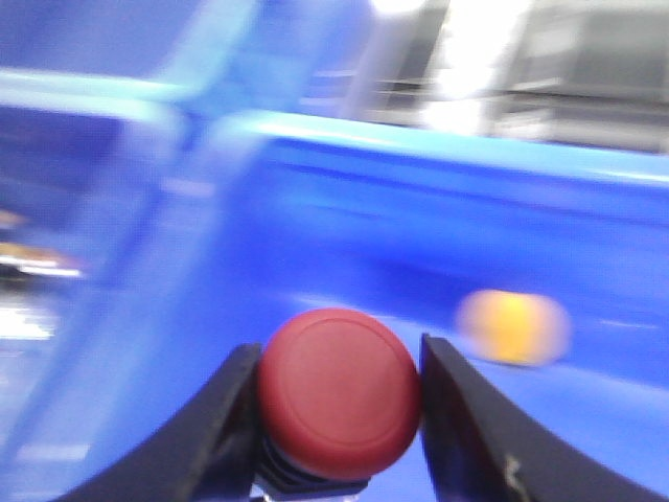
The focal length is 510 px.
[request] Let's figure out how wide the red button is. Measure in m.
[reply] 0.032 metres
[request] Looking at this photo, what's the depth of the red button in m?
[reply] 0.098 metres
